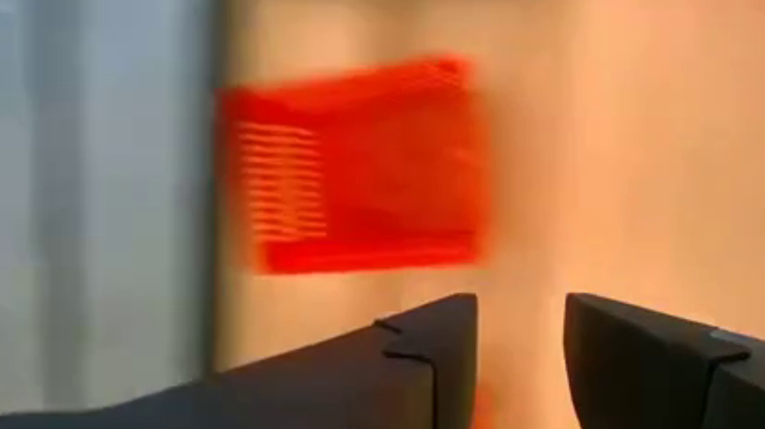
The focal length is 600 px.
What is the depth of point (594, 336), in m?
0.091
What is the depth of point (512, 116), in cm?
38.9
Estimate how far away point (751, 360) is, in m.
0.061
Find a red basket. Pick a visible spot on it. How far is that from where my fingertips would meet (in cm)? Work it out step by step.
Where the fingertips would meet: at (520, 325), depth ≈ 11.0 cm
Red basket: at (355, 148), depth ≈ 41.7 cm
Ahead = object depth − fingertip depth = 41.7 − 11.0 = 30.7 cm
Right of the fingertips ≈ -8.6 cm
Down from the fingertips ≈ -6.9 cm
Total distance = √(ahead² + right² + down²) = √(30.7² + (-8.6)² + (-6.9)²) = 32.6 cm
